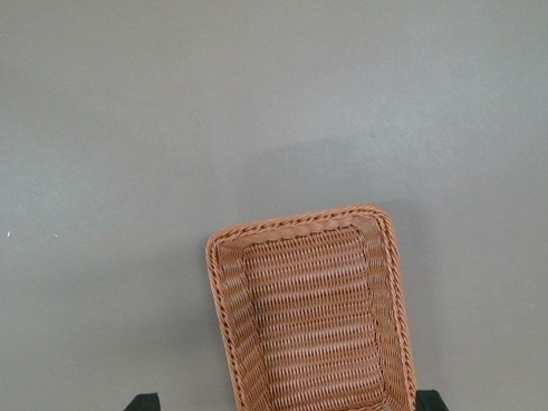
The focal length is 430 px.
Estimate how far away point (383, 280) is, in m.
0.581
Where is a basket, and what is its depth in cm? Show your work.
Position in the image: (306, 285)
Edge pixels: (226, 351), (406, 321)
Span in the image = sqrt((406 - 226)**2 + (351 - 321)**2) = 182 px
Physical span ~ 24.2 cm
Distance from the camera = focal length * physical span / span in the image = 430 * 24.2 / 182 = 57.2 cm
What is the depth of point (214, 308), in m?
0.634
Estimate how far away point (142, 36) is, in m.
0.579
